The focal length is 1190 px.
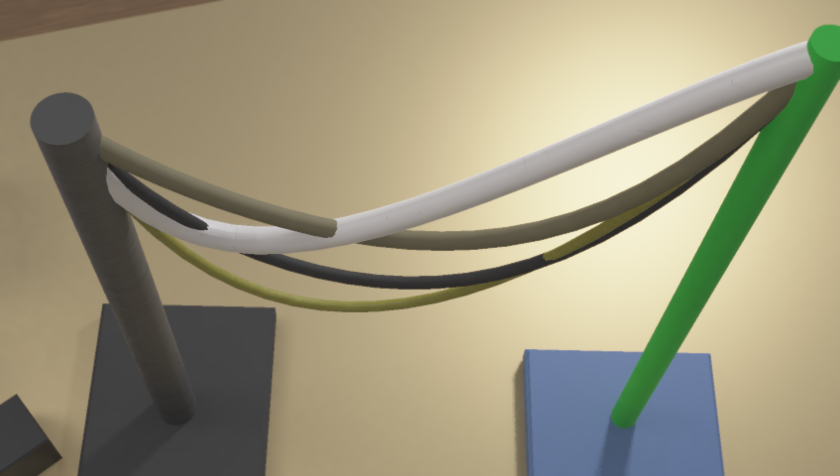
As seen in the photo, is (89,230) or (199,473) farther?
(199,473)

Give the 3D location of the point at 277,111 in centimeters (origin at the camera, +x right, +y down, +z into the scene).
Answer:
(-8.6, -7.7, 72.4)

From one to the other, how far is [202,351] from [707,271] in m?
0.288

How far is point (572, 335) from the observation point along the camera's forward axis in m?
0.662

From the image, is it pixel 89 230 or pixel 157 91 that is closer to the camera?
pixel 89 230

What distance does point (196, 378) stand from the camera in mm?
626

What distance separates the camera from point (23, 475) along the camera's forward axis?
601mm

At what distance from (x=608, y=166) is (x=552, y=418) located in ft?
0.562

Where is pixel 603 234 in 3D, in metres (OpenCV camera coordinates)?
(0.068, -0.001, 0.444)

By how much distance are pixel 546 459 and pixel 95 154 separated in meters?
0.313

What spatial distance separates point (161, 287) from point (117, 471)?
0.366ft

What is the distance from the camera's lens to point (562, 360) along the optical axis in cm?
63.9

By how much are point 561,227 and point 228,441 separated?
0.826 ft

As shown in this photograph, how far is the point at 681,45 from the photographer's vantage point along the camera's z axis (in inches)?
29.94

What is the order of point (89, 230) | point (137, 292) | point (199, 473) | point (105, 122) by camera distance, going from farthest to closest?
point (105, 122), point (199, 473), point (137, 292), point (89, 230)

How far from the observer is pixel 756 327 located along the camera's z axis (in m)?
0.669

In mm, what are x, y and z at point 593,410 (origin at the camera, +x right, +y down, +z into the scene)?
(91, 90, 626)

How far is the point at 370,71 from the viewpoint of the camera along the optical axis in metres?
0.741

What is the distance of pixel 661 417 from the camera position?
62.6cm

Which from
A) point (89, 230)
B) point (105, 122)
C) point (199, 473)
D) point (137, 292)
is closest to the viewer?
point (89, 230)

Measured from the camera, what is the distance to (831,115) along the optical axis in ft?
2.426

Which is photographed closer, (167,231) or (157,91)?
(167,231)

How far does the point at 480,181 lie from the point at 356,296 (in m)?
0.266
